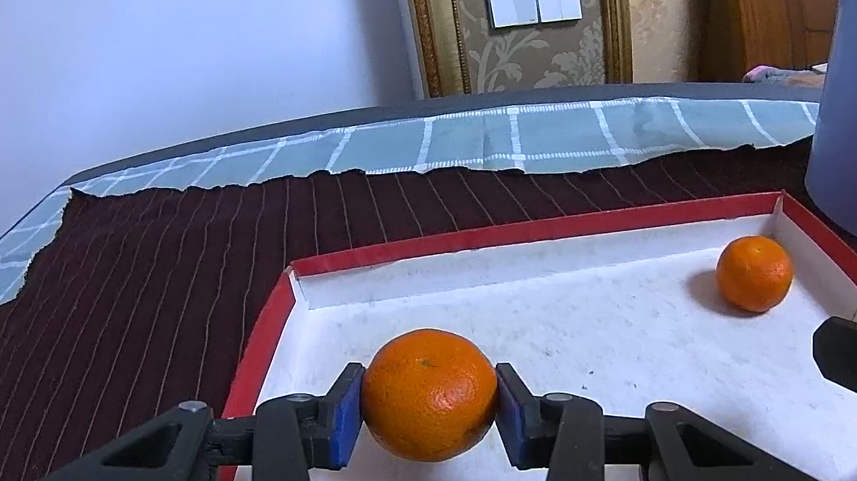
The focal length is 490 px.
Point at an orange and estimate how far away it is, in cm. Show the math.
Location: (427, 387)
Edge pixels: (362, 388), (496, 402)
Span in pixels = √((496 − 362)² + (402 − 388)²) = 135 px
True span ≈ 3.8 cm
Distance = focal length × true span / span in pixels = 490 × 3.8 / 135 = 13.8 cm
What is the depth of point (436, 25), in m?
0.733
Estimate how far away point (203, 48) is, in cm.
76.7
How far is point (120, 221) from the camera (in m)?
0.454
